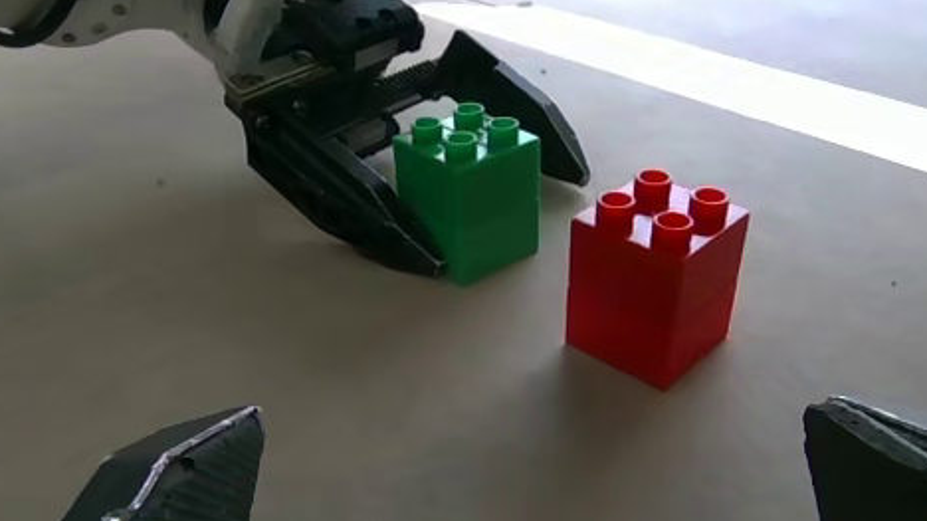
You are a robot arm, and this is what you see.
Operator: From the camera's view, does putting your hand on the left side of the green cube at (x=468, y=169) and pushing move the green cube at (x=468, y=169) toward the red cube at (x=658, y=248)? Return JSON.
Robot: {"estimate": "yes"}
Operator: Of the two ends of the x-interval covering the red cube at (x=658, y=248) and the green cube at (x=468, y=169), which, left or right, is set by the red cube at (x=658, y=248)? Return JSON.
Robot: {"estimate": "right"}
